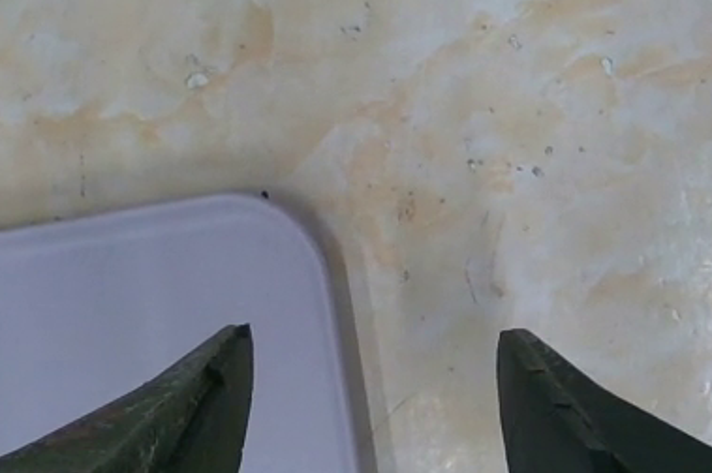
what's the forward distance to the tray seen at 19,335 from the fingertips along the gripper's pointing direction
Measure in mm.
69
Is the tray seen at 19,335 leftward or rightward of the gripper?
left
